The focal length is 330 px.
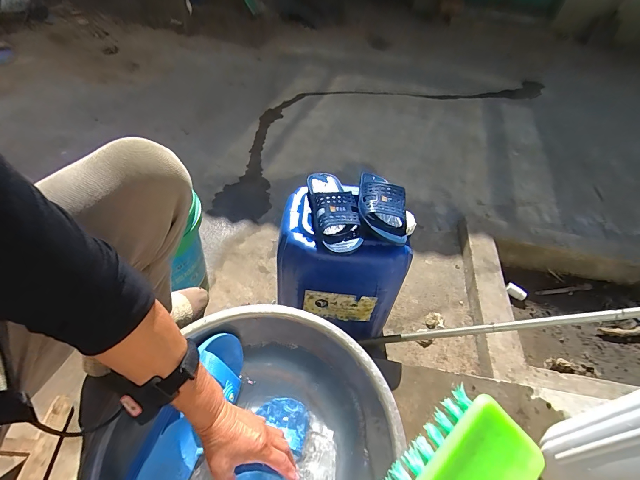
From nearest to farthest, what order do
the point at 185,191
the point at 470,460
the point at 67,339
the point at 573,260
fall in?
1. the point at 470,460
2. the point at 67,339
3. the point at 185,191
4. the point at 573,260

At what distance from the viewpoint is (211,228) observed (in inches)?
48.75

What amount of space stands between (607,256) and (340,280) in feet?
3.615

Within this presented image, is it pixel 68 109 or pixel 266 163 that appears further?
pixel 68 109

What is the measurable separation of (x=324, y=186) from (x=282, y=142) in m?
1.012

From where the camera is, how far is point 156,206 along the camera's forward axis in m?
0.394

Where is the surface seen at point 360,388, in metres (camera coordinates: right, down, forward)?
(0.070, 0.254, 0.560)

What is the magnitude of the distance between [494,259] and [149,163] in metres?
1.110

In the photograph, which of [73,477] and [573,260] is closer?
[73,477]

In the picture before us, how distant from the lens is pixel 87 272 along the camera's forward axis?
275 millimetres

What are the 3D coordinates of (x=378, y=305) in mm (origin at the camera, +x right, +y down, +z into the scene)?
(140, 158, 785)

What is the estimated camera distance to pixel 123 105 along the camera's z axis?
1.919 metres

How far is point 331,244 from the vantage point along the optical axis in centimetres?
66.3

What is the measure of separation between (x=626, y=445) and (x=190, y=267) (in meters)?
0.883

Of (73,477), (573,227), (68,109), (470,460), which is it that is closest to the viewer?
(470,460)

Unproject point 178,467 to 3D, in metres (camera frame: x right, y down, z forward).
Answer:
(-0.203, 0.327, 0.470)

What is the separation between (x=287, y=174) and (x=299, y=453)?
118.1cm

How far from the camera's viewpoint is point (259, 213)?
133.5 centimetres

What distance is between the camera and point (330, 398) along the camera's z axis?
573 mm

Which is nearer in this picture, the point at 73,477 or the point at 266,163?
the point at 73,477

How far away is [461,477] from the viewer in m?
0.121

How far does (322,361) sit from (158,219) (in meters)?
0.373

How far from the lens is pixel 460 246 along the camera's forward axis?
4.153 feet
